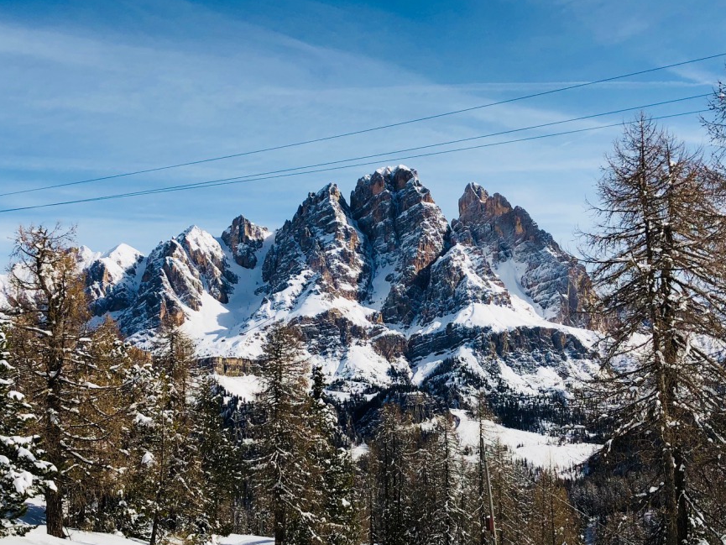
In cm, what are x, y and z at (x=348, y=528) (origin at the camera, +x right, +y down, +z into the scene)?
(-86, 1531, 3633)

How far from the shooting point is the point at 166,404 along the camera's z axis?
2864cm

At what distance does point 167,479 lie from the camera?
2888cm

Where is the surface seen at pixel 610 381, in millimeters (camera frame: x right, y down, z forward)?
(5676, 2514, 14050)

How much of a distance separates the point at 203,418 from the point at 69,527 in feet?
37.3

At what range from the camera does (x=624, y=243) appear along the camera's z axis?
14.3 metres

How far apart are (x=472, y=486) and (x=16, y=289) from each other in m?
31.1

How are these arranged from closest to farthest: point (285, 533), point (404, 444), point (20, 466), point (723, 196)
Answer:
point (723, 196)
point (20, 466)
point (285, 533)
point (404, 444)

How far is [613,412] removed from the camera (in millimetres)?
14280

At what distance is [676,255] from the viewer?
542 inches

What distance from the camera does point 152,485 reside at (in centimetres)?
2830

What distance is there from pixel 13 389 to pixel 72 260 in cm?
430

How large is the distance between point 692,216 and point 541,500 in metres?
48.3

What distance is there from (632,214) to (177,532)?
2553cm

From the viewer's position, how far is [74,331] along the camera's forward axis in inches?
773

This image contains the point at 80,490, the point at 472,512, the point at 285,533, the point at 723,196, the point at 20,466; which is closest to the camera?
the point at 723,196

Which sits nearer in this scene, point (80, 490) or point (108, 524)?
point (80, 490)

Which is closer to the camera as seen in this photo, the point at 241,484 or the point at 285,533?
the point at 285,533

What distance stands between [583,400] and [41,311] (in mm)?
16231

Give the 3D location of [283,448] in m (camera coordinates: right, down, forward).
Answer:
(-3.56, 7.82, 27.21)

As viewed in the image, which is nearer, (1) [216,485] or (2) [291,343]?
(2) [291,343]

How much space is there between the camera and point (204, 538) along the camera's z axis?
3280 centimetres

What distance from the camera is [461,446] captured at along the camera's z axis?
1716 inches
